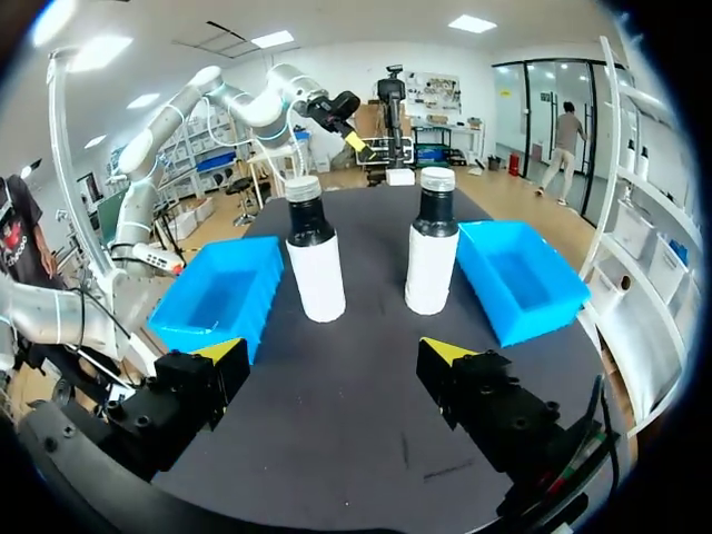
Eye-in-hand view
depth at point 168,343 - 26.1 centimeters
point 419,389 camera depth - 23.2 centimeters
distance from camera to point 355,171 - 377.7 centimeters
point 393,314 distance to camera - 33.4 centimeters
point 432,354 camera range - 9.1 centimeters
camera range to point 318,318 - 33.2 centimeters
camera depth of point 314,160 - 408.7 centimeters
